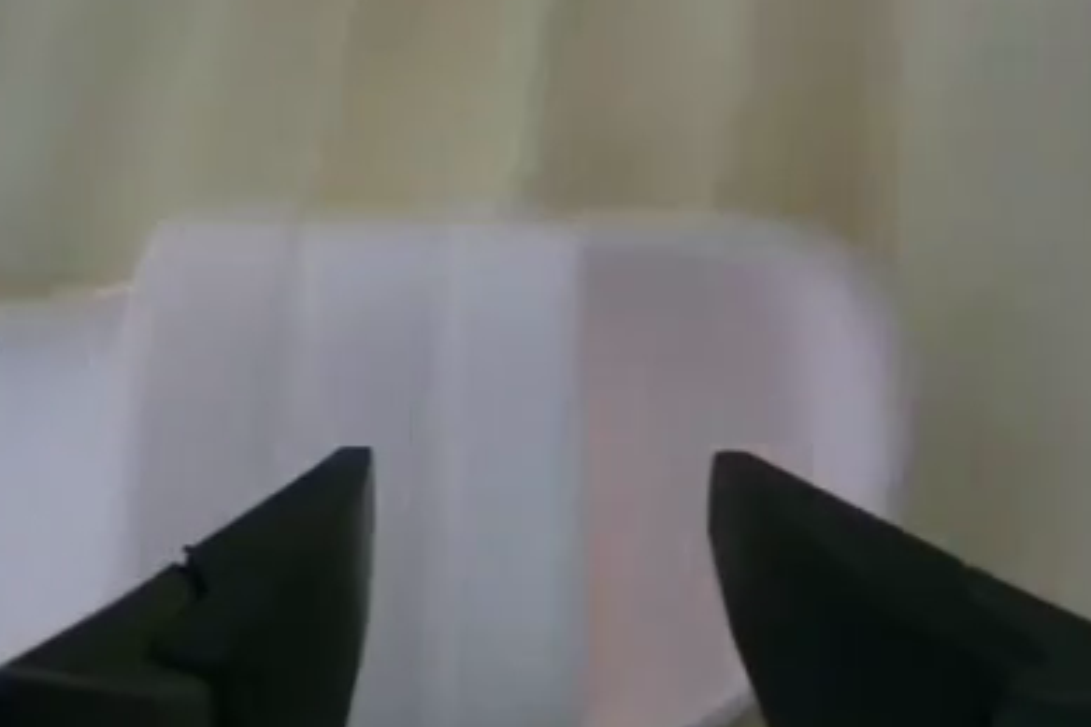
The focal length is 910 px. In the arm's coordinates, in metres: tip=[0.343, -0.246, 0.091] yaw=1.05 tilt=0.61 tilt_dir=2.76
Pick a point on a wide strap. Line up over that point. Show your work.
Wide strap: at (483, 447)
Where the gripper would land: (548, 504)
Error right in the picture ≈ -0.010 m
Error up in the picture ≈ 0.008 m
Picture right, in the arm's axes = (cos(yaw), sin(yaw)) = (cos(1.05), sin(1.05)) = (0.498, 0.867)
Picture up, in the arm's axes = (-sin(yaw), cos(yaw)) = (-0.867, 0.498)
Move = error right × picture right + error up × picture up = -0.010 × (0.498, 0.867) + 0.008 × (-0.867, 0.498) = (-0.012, -0.005) m
Target = tip + move = (0.343, -0.246) + (-0.012, -0.005) = (0.331, -0.251) m
Distance to move = √((-0.012)² + (-0.005)²) = 0.013 m
Lined up to begin with (within 0.02 m)? 0.013 < 0.02, so yes
